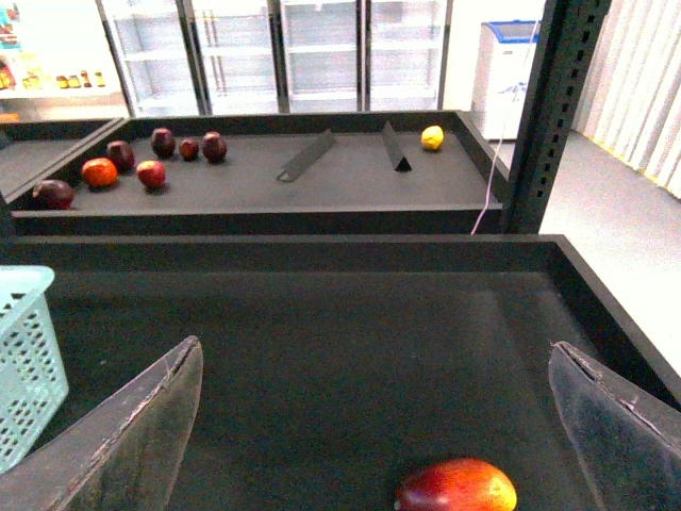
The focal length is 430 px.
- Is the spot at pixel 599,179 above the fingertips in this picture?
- yes
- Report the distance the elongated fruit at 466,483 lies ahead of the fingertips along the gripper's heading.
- about 17.6 centimetres
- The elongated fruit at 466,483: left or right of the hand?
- right
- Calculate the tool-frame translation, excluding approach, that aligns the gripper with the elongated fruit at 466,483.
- 11.6 centimetres to the right, 33.2 centimetres down
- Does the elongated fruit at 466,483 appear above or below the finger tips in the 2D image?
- below
